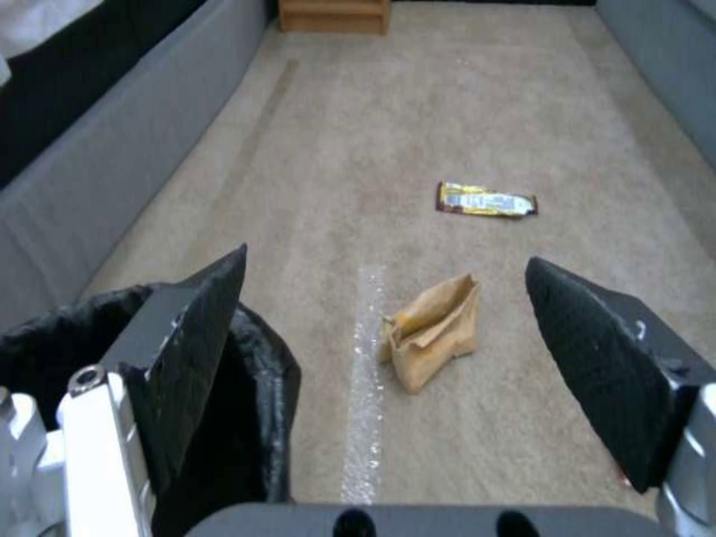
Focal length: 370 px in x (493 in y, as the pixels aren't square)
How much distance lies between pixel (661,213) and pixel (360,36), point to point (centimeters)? about 102.1 cm
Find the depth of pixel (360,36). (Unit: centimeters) about 133.9 cm
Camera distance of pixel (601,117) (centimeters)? about 97.8 cm
